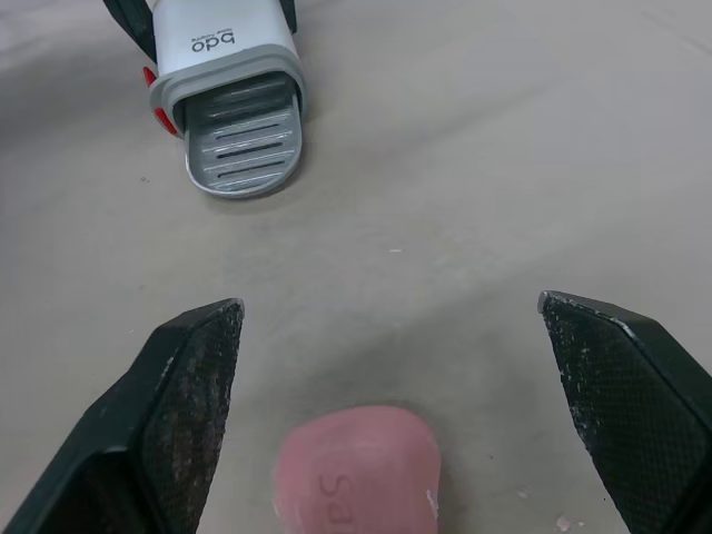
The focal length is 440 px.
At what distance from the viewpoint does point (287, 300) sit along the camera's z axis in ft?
0.532

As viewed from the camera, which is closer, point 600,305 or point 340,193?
point 600,305

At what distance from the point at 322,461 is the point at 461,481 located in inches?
1.59

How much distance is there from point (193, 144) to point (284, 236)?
0.072 metres

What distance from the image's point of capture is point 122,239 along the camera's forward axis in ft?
0.618

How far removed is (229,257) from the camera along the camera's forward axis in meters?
0.176

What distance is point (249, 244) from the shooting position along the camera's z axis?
0.179 meters

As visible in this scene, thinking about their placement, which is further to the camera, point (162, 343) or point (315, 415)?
point (315, 415)

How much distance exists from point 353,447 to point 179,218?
0.429ft

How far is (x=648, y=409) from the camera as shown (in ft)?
0.213

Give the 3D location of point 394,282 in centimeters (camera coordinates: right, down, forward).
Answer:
(1.3, 0.5, 16.2)

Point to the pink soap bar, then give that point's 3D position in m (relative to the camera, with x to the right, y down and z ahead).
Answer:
(356,467), at (0.000, 0.049, 0.106)

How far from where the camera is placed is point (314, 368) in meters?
0.146

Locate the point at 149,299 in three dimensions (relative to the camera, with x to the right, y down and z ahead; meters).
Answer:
(-0.081, 0.012, 0.169)

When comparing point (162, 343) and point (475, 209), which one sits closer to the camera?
point (162, 343)

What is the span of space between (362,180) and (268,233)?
0.046 metres

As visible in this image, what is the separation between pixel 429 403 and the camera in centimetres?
13.5

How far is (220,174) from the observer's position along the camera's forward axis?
20.0cm
